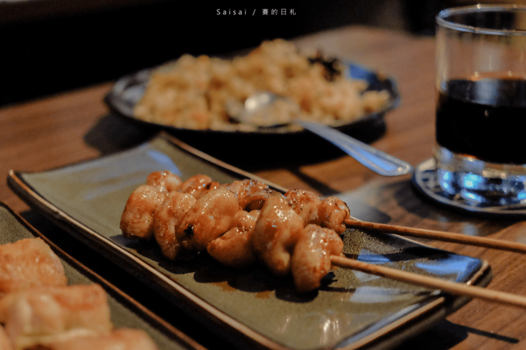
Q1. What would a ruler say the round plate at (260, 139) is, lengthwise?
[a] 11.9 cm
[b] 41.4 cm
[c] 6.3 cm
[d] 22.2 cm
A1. d

